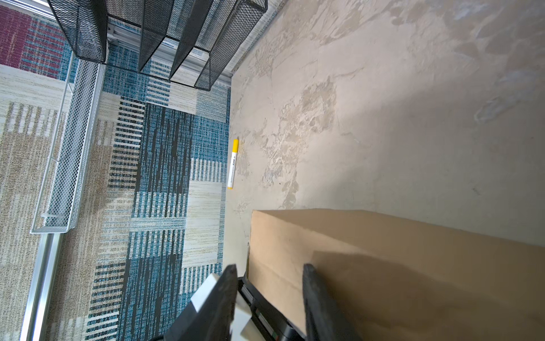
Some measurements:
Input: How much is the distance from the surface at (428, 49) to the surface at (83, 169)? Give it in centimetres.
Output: 68.6
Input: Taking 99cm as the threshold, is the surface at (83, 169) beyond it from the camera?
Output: no
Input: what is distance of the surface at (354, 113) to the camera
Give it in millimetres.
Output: 257
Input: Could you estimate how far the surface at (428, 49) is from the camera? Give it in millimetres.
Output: 194
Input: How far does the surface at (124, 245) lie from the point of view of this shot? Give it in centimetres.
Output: 52.8
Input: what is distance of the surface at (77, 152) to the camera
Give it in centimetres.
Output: 47.4
